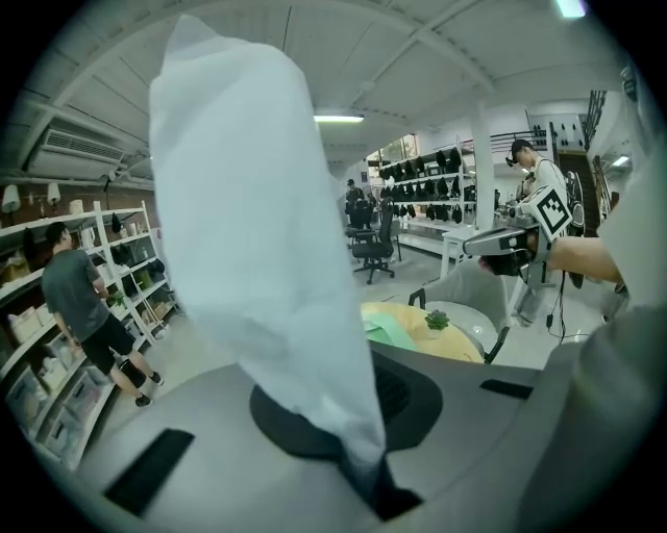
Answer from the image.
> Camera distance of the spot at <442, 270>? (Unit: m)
1.465m
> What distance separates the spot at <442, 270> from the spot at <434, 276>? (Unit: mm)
719mm
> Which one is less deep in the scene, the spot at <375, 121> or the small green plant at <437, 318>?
the small green plant at <437, 318>
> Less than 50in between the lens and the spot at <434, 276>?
no
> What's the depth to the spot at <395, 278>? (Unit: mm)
2214mm
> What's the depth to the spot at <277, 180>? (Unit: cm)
8.6cm
